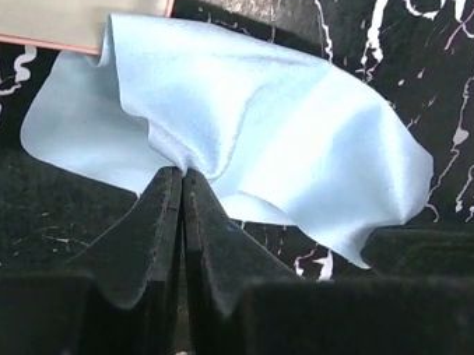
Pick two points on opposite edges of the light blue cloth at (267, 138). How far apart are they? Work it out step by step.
True span ≈ 13.4 cm
Edge pixels: (53, 69), (428, 191)
Span in the image = √((428 − 53)² + (191 − 69)²) = 394 px
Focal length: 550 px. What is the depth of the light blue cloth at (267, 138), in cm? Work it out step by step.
Distance = focal length × true span / span in the image = 550 × 13.4 / 394 = 18.7 cm
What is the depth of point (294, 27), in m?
0.184
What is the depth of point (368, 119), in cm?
18.3
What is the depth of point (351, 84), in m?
0.181
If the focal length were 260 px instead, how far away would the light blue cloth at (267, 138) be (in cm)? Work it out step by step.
Distance = focal length × true span / span in the image = 260 × 13.4 / 394 = 8.8 cm
